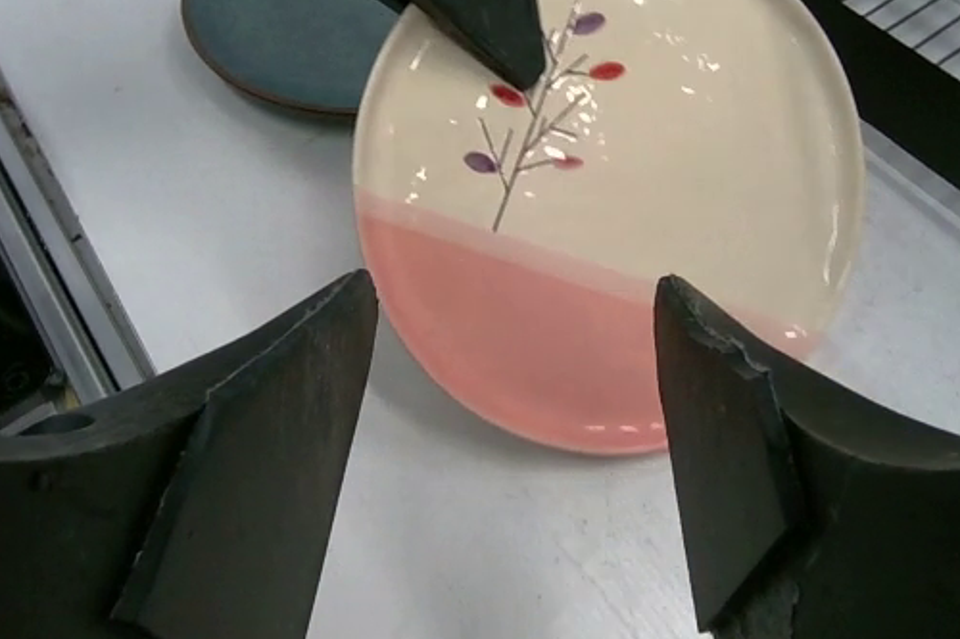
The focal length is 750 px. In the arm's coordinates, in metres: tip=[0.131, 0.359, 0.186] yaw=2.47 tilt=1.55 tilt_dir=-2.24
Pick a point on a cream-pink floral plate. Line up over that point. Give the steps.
Cream-pink floral plate: at (682, 142)
Spot straight below the gripper: (524, 530)
Error right in the picture ≈ 0.061 m
Error up in the picture ≈ 0.123 m
Picture right, in the arm's axes = (cos(yaw), sin(yaw)) = (cos(2.47), sin(2.47)) = (-0.783, 0.622)
Picture up, in the arm's axes = (-sin(yaw), cos(yaw)) = (-0.622, -0.783)
Move = error right × picture right + error up × picture up = 0.061 × (-0.783, 0.622) + 0.123 × (-0.622, -0.783) = (-0.124, -0.058) m
Goal = tip + move = (0.131, 0.359) + (-0.124, -0.058) = (0.007, 0.301) m
Length of the move = √((-0.124)² + (-0.058)²) = 0.137 m
Lined up before moving (within 0.02 m)? 0.137 ≥ 0.02, so no
